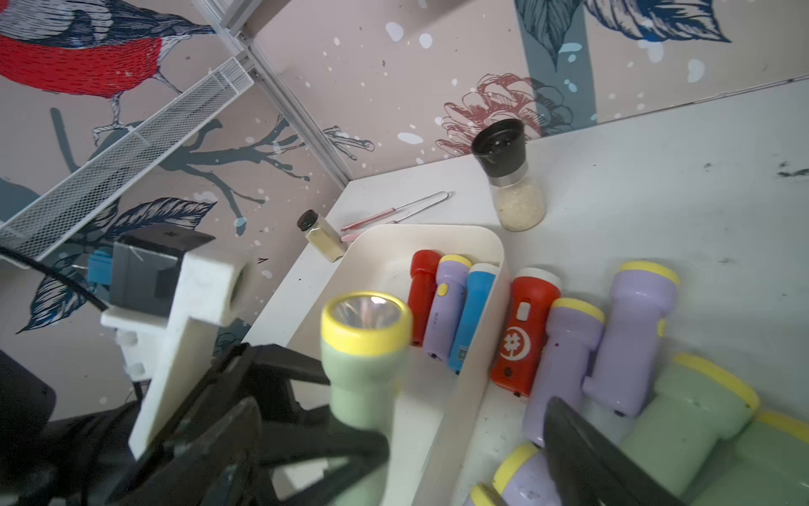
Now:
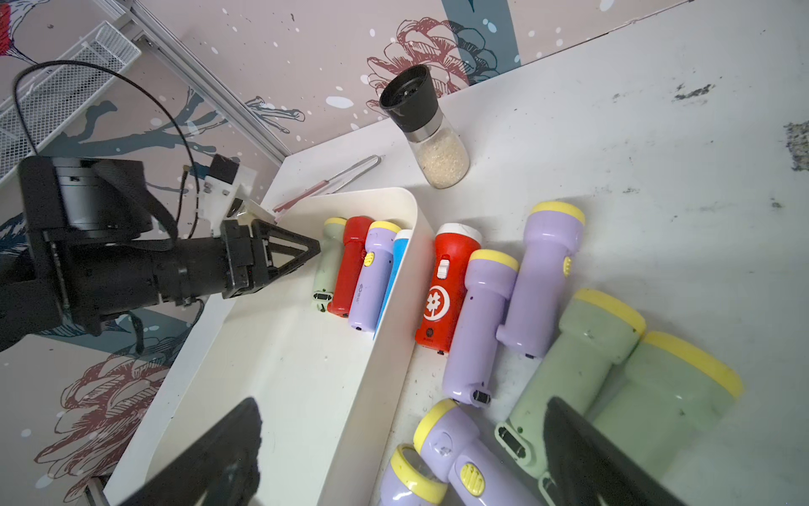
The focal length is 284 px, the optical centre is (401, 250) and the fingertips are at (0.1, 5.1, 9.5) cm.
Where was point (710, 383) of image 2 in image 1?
out of view
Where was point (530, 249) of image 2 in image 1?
[620, 305]
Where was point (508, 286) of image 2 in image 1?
[595, 338]
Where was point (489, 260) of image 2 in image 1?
[577, 310]
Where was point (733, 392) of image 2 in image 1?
out of view
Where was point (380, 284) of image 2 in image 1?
[454, 315]
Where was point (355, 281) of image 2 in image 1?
[428, 309]
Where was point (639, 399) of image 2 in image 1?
[756, 481]
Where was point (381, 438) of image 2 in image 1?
[452, 472]
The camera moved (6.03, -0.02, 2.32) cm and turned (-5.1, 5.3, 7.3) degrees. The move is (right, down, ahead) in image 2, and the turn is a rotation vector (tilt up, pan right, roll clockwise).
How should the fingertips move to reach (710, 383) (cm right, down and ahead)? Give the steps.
Match in image 1: out of view, so can't triangulate
Depth by eye: about 15.0 cm
Right of the camera: about 16.4 cm
Down from the camera: about 6.6 cm
Offset = (right, down, depth) - fingertips = (16.4, 6.6, 15.0) - (0.1, 5.1, 9.5) = (16.3, 1.5, 5.5) cm
Between the fingers? no
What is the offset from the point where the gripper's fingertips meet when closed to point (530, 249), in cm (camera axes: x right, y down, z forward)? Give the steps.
Match in image 1: (620, 305)
Lens distortion: small
With the camera's turn undone = (620, 305) rotated by (5.1, -5.3, -7.3) degrees = (582, 252)
Disparity in x = 582 - 530 = 52 px
Pixels from centre = 582 - 401 = 181 px
Depth = (focal length * move right - pixels from centre * move ahead) / disparity = (284 * 6.03 - 181 * 2.32) / 52 = (1712.52 - 419.92) / 52 = 1292.6 / 52 = 24.9 cm
Right of the camera = (x - centre x) * depth / focal length = (530 - 401) * 24.9 / 284 = 11.3 cm
Down from the camera = (y - centre y) * depth / focal length = (249 - 250) * 24.9 / 284 = -0.1 cm
Offset = (right, down, depth) - fingertips = (11.3, -0.1, 24.9) - (0.1, 5.1, 9.5) = (11.2, -5.2, 15.4) cm
Between the fingers? no
